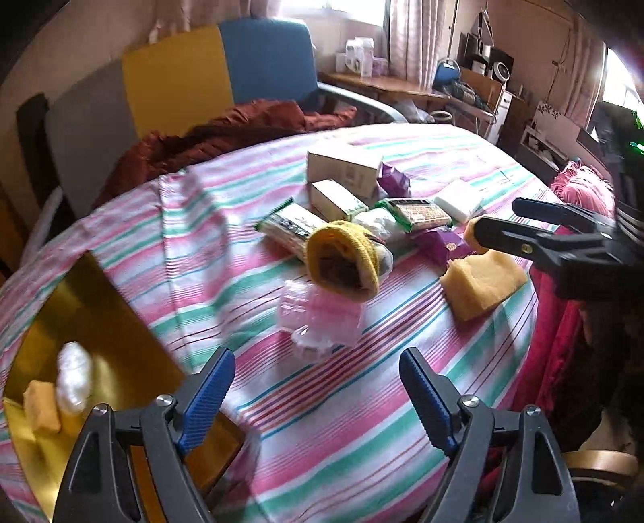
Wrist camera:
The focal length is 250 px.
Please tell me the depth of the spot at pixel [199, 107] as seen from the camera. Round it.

25 inches

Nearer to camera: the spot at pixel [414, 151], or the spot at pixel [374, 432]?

the spot at pixel [374, 432]

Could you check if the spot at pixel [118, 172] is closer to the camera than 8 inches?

nope

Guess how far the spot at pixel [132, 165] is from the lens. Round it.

15 inches

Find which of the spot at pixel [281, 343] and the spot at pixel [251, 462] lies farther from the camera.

the spot at pixel [281, 343]

